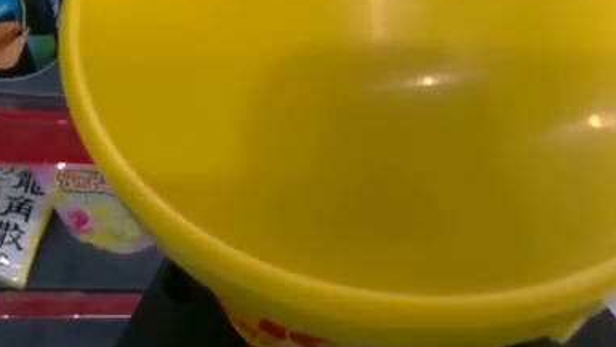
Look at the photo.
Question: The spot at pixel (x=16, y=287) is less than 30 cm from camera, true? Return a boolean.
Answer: False

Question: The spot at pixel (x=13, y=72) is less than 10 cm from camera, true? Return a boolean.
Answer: False

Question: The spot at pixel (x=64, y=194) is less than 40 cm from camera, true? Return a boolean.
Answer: False

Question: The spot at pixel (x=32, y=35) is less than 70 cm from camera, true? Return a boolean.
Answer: True

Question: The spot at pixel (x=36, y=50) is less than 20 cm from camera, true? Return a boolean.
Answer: False

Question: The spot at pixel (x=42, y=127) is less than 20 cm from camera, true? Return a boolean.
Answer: False

